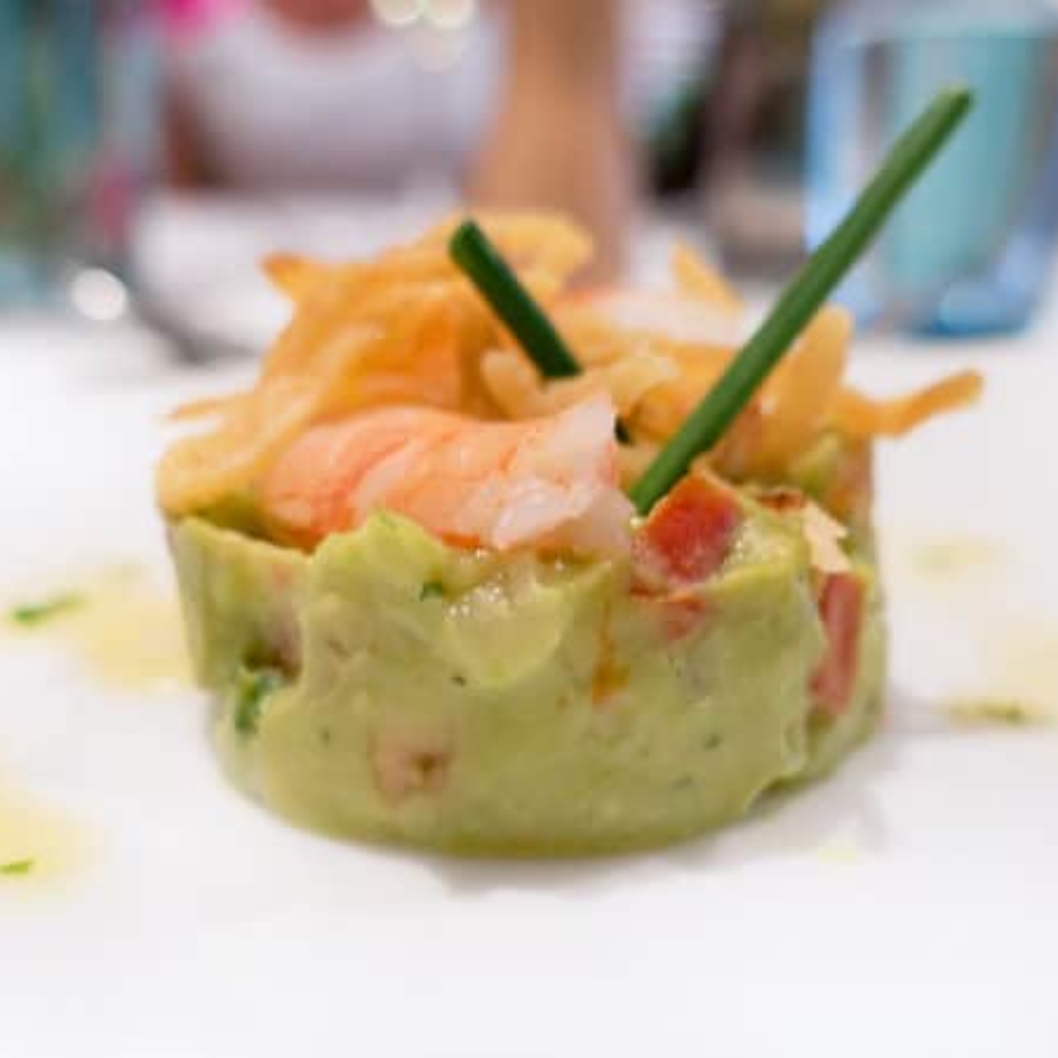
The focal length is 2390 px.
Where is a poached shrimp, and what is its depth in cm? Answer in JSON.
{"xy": [459, 478], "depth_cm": 24.6}
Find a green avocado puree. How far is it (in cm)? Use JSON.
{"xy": [509, 685], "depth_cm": 24.1}
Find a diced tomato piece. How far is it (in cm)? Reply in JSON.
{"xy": [838, 643], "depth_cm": 26.1}
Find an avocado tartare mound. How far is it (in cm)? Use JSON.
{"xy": [525, 563], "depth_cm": 24.1}
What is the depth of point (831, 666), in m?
0.261
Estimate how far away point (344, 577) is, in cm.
24.3
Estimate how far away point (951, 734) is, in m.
0.274
